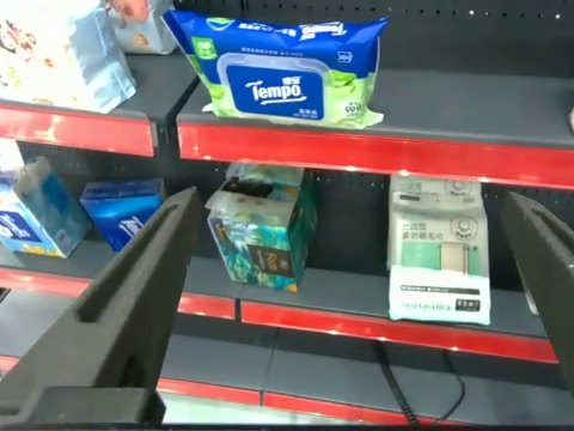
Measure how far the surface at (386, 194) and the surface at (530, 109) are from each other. 371 millimetres
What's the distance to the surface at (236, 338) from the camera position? 1002 millimetres
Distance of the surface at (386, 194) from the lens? 764 millimetres
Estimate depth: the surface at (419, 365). 919 millimetres
